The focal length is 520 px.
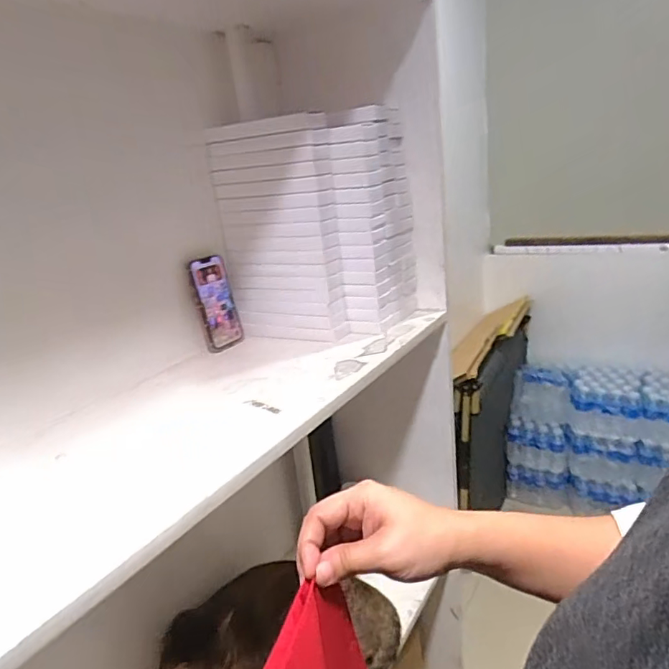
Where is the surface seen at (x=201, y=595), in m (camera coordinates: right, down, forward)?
(-0.242, 0.475, 0.922)

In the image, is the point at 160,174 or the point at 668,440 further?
the point at 668,440

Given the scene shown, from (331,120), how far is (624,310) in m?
1.583

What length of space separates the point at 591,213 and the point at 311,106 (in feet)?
4.342

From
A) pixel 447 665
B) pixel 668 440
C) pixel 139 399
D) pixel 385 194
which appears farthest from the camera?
pixel 668 440

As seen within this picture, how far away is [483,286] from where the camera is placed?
6.889ft

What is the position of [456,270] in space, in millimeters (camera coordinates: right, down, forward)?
(490, -255, 2075)

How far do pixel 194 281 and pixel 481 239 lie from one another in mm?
1568

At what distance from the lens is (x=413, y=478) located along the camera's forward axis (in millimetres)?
1207

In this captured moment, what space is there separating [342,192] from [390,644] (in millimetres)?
715

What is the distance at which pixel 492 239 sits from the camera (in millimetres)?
2142

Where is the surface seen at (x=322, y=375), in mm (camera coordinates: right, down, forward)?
(-16, 57, 709)

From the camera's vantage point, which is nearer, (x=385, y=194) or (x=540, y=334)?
(x=385, y=194)

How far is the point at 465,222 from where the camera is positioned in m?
2.049

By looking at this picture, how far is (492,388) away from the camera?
195.9 cm

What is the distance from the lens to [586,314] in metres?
1.977

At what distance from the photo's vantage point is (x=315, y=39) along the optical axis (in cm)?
96.4

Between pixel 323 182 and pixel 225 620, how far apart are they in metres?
0.666

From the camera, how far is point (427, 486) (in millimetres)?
1203

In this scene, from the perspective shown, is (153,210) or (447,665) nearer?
(153,210)

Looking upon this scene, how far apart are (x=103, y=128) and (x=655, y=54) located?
62.54 inches

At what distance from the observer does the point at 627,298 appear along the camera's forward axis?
1.902m

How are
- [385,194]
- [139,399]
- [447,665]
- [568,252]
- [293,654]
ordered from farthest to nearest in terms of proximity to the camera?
[568,252]
[447,665]
[385,194]
[139,399]
[293,654]
